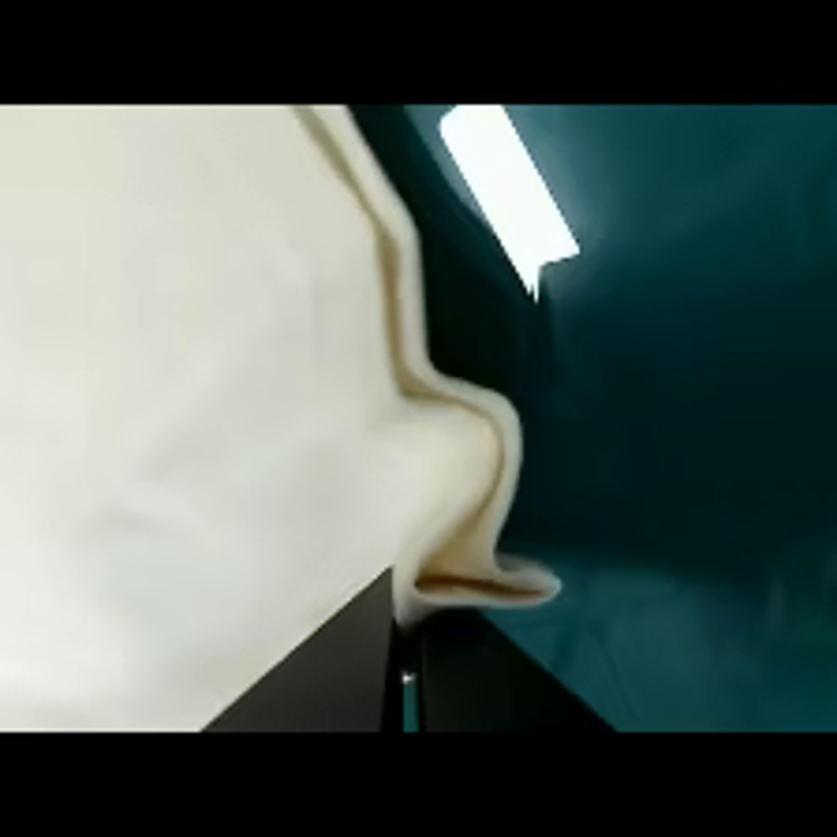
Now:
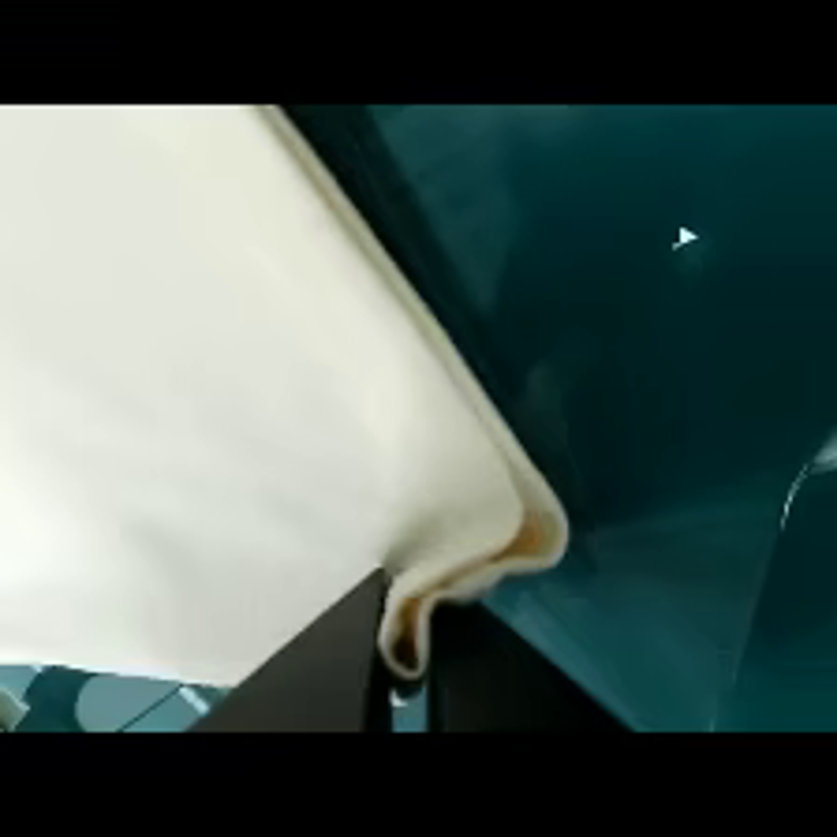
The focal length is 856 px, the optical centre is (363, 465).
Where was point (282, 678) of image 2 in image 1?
on the gripper
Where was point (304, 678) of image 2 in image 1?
on the gripper
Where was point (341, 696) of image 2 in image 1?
on the gripper
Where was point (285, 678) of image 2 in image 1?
on the gripper
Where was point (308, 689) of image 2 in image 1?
on the gripper
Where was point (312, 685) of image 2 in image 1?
on the gripper
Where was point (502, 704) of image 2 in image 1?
on the gripper
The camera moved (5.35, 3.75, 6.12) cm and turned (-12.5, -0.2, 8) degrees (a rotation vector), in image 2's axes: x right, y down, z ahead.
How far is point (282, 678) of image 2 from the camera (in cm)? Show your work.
Match in image 1: it moves with the camera, so can't triangulate
Estimated depth: about 11.6 cm
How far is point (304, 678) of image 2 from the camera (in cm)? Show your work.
Match in image 1: it moves with the camera, so can't triangulate
Estimated depth: about 11.7 cm
